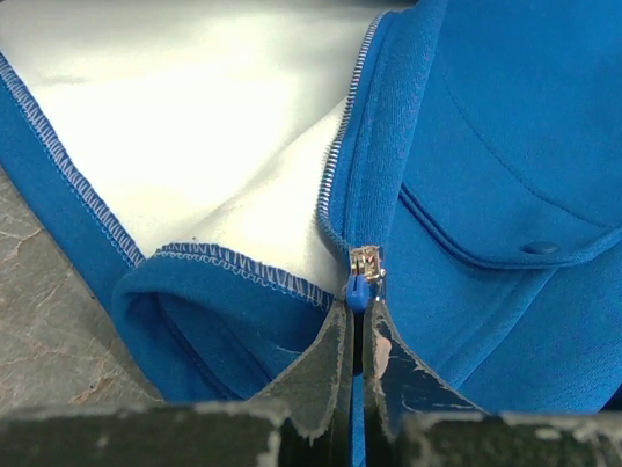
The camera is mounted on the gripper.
> how far past point column 167, row 331 is point column 599, row 160, depth-wise
[inches]
3.4
> distance camera the silvery slider at column 366, row 262
[inches]
5.5
> Which of point column 280, row 303 or point column 543, row 255 is the shorter distance from the camera?
point column 280, row 303
> Compare the depth of point column 326, row 355 and point column 499, row 232. Which is farther?
point column 499, row 232
